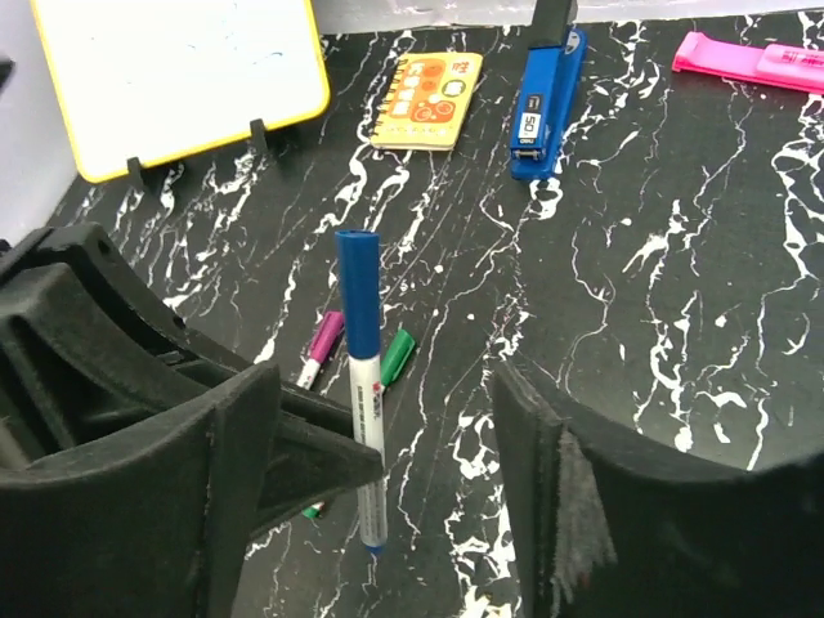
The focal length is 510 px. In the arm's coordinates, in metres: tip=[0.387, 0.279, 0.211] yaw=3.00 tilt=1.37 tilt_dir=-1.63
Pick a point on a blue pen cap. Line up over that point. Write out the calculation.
Blue pen cap: at (358, 254)
Going straight down, the gripper lands at: (506, 474)
Error right in the image ≈ 0.001 m
Error up in the image ≈ 0.025 m
Image right, in the arm's axes = (cos(yaw), sin(yaw)) = (cos(3.00), sin(3.00)) = (-0.990, 0.141)
Image up, in the arm's axes = (-sin(yaw), cos(yaw)) = (-0.141, -0.990)
Move = error right · image right + error up · image up = 0.001 · (-0.990, 0.141) + 0.025 · (-0.141, -0.990) = (-0.005, -0.025) m
Goal = tip + move = (0.387, 0.279) + (-0.005, -0.025) = (0.382, 0.254) m
Length of the move = √((-0.005)² + (-0.025)²) = 0.025 m
Lined up before the move (within 0.02 m)? 0.025 ≥ 0.02, so no
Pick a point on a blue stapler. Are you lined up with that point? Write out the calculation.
Blue stapler: at (556, 44)
Going straight down, the gripper lands at: (506, 474)
Error right in the image ≈ 0.077 m
Error up in the image ≈ 0.289 m
Image right, in the arm's axes = (cos(yaw), sin(yaw)) = (cos(3.00), sin(3.00)) = (-0.990, 0.141)
Image up, in the arm's axes = (-sin(yaw), cos(yaw)) = (-0.141, -0.990)
Move = error right · image right + error up · image up = 0.077 · (-0.990, 0.141) + 0.289 · (-0.141, -0.990) = (-0.117, -0.275) m
Goal = tip + move = (0.387, 0.279) + (-0.117, -0.275) = (0.270, 0.004) m
Length of the move = √((-0.117)² + (-0.275)²) = 0.299 m
Lined up (within 0.02 m)? 0.299 ≥ 0.02, so no
